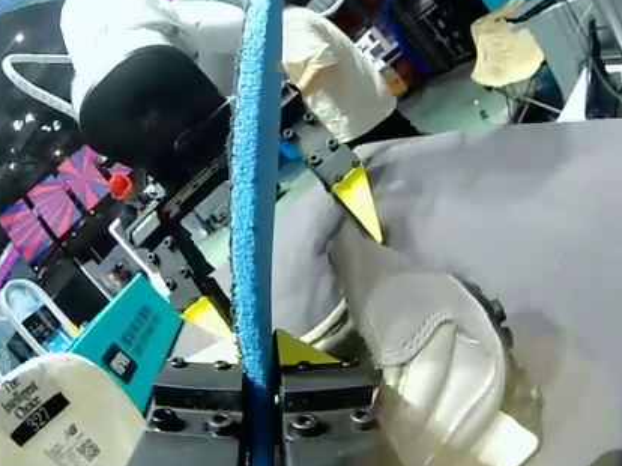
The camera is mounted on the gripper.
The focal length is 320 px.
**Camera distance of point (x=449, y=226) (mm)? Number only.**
279

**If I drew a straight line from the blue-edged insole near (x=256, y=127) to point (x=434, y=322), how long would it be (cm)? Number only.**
7.8

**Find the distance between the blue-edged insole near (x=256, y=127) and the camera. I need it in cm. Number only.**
7.0

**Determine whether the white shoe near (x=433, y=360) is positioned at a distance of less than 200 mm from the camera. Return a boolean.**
true

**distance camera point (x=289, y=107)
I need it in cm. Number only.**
15.8

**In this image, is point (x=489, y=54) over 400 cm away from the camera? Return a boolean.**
false

